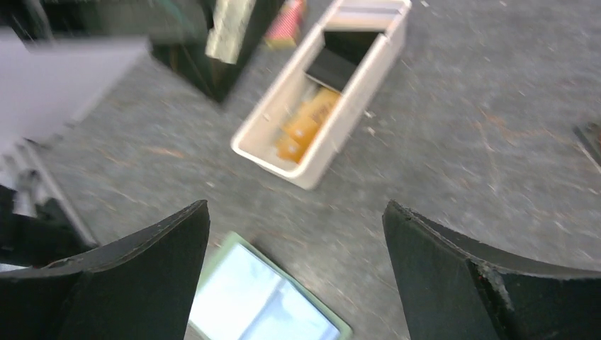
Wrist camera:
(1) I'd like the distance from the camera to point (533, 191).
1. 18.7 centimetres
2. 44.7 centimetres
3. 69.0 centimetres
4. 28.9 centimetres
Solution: 4
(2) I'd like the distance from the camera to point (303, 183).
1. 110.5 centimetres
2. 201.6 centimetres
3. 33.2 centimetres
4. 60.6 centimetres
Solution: 3
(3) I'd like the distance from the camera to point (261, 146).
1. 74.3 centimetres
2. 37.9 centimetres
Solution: 2
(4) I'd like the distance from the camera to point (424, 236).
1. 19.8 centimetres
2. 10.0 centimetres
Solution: 2
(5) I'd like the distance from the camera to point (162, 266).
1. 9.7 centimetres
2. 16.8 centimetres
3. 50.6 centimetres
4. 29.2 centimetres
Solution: 1
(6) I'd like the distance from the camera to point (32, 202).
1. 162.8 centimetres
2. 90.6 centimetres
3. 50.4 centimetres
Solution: 3
